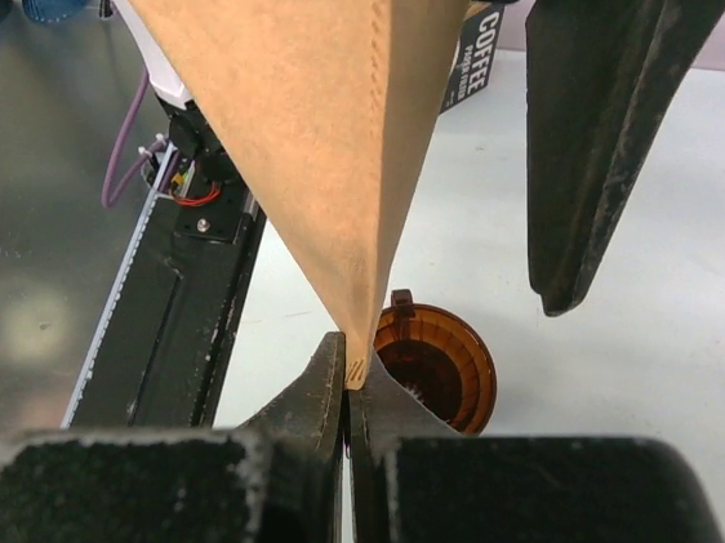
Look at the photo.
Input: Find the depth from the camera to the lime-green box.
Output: I don't see a lime-green box.
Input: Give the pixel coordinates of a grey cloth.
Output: There isn't a grey cloth in this view.
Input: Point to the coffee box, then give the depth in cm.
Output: (476, 54), 59.7 centimetres
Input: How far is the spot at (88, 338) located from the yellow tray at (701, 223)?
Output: I'd need a view that shows the yellow tray, and this one doesn't.
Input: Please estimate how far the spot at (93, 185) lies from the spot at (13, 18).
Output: 35.2 centimetres
